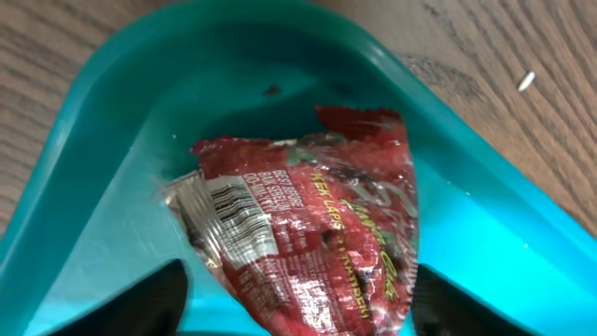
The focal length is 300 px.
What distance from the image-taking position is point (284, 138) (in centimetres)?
9.0

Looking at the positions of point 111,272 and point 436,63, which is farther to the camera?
point 111,272

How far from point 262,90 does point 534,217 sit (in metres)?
0.10

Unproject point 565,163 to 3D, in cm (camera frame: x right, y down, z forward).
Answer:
(9.5, -0.2, 10.7)

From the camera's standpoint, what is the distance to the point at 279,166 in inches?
2.86

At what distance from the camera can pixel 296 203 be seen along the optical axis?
0.07 m

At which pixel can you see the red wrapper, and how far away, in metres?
(308, 232), 0.072 metres

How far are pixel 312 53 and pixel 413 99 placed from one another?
0.097 feet

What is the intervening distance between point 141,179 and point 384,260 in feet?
0.24

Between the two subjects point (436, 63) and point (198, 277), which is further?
point (198, 277)

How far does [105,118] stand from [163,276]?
0.04 meters

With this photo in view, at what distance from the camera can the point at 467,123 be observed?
0.313 feet

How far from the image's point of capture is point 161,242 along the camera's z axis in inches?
4.10

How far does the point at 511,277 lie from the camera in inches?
5.19

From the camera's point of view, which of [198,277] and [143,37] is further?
[198,277]

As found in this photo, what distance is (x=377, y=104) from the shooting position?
86 millimetres

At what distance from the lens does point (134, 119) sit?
8.3 centimetres

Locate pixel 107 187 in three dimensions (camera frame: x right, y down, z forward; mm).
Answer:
(-59, 6, 92)
